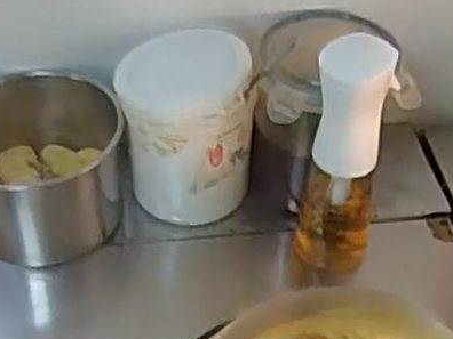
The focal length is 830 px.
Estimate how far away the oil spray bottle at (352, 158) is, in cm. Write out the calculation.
Opposite edges: (363, 32), (327, 284)
Actual span ≈ 20.5 cm
Apparent span = √((363 − 327)² + (284 − 32)²) = 255 px
Depth = focal length × actual span / apparent span = 830 × 20.5 / 255 = 66.7 cm
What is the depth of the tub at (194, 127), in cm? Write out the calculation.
Opposite edges: (185, 29), (185, 225)
Actual span ≈ 17.4 cm
Apparent span = 225 − 29 = 196 px
Depth = focal length × actual span / apparent span = 830 × 17.4 / 196 = 73.7 cm
